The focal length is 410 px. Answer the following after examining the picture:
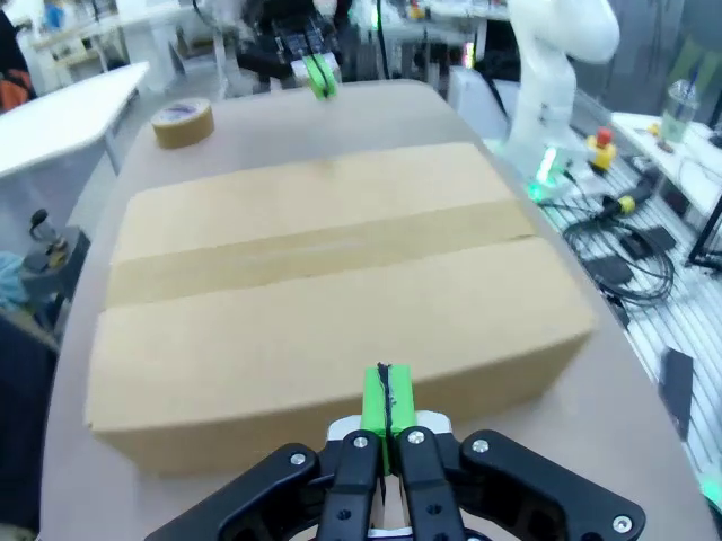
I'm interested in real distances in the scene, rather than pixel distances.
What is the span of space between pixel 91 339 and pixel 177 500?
0.205 m

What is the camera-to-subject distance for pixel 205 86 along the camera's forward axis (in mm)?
3164

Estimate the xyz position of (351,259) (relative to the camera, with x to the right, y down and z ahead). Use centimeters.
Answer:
(-0.6, -1.2, 29.6)

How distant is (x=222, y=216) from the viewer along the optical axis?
33.3cm

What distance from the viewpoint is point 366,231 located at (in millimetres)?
316

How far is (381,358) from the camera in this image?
0.241 meters

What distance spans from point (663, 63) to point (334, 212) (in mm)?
3565

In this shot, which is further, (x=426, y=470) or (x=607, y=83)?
(x=607, y=83)

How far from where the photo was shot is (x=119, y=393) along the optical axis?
0.220 m

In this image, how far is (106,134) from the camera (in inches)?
34.18

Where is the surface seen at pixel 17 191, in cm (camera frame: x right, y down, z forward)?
(-248.4, -61.7, 216.7)

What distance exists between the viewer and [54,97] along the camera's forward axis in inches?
39.71

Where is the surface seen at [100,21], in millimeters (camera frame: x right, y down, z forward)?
(-2271, -2236, 2558)

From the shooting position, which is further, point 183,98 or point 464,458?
point 183,98

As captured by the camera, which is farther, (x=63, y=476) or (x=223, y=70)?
(x=223, y=70)

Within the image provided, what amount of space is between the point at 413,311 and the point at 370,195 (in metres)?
0.127

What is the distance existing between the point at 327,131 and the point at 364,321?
469 millimetres

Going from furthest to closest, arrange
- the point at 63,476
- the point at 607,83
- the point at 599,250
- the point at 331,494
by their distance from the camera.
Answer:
the point at 607,83 → the point at 599,250 → the point at 63,476 → the point at 331,494

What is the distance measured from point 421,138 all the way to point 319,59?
0.331 m

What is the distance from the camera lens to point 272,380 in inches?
9.10

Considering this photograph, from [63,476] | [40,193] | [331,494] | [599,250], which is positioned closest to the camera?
[331,494]

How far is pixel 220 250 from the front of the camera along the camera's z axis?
305mm

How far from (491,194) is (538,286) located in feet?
0.352
